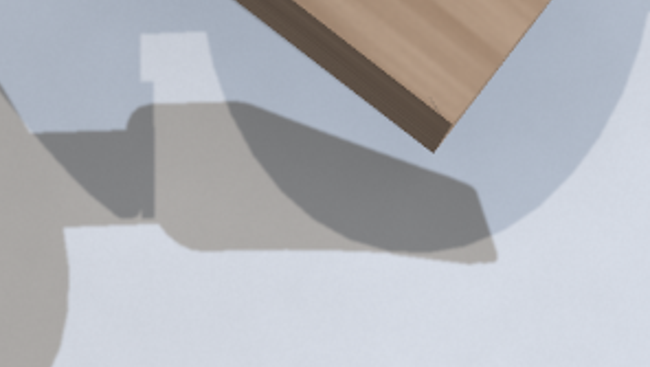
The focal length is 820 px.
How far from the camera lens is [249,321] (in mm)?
168

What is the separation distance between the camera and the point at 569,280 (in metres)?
0.162

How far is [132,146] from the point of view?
0.171 m

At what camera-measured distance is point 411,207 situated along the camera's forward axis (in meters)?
0.165

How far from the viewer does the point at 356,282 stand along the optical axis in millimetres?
166

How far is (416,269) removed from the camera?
6.49 inches
